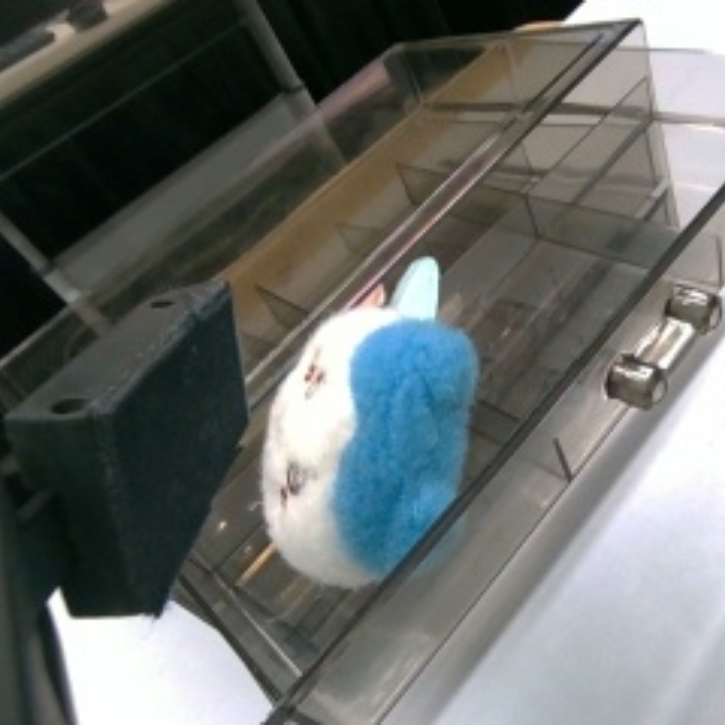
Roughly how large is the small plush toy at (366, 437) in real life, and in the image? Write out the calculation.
True size: about 6.3 cm
Edge pixels: (342, 583), (388, 306)
Size in pixels = sqrt((388 - 342)^2 + (583 - 306)^2) = 281 px
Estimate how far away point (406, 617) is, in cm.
12.3
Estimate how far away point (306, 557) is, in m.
0.141
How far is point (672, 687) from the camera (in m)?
0.176
